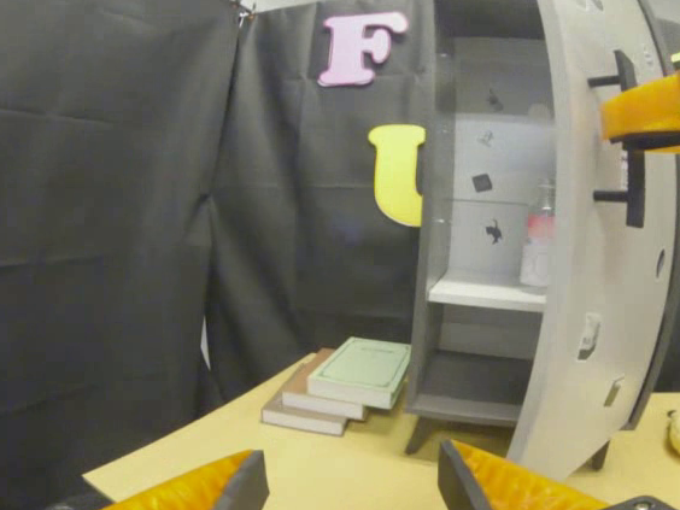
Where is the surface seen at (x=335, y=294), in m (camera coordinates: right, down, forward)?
(-0.012, 0.129, 1.091)

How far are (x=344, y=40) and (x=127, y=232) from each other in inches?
38.26

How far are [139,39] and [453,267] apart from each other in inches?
47.07

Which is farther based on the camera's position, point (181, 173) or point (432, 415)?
point (181, 173)

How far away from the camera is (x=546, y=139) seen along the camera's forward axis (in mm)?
728

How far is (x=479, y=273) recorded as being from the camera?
2.590 ft

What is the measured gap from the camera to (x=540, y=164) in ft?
2.424

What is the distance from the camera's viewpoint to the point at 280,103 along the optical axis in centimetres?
117.5

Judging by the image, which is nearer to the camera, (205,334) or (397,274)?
(397,274)

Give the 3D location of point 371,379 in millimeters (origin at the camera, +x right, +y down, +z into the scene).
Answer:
(62, 278, 720)

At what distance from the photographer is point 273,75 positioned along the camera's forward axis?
1.184m

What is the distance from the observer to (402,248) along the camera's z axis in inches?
40.59

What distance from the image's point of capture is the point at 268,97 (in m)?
1.181

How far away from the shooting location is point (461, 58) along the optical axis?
0.780m

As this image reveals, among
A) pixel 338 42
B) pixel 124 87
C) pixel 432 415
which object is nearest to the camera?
pixel 432 415

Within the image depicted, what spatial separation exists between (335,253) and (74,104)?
0.894m

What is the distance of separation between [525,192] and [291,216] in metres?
0.663

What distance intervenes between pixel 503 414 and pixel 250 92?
126.0 centimetres

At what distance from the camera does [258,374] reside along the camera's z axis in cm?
116.1

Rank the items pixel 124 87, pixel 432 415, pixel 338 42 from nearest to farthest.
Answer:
pixel 432 415
pixel 124 87
pixel 338 42

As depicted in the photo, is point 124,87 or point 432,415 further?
point 124,87

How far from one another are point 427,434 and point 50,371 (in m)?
0.916

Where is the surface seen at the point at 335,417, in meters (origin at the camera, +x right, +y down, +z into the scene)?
(-0.011, 0.367, 0.704)
